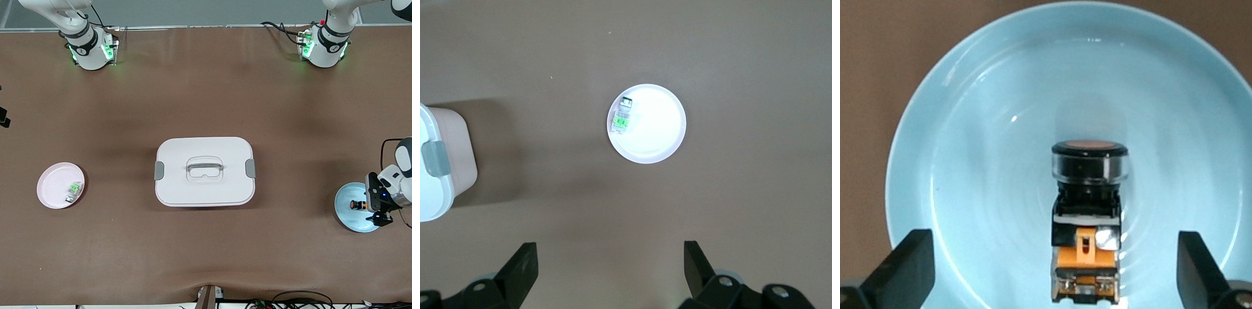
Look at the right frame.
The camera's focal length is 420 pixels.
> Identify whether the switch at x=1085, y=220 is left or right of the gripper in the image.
right
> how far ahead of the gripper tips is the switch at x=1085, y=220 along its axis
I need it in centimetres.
roughly 1.1 centimeters
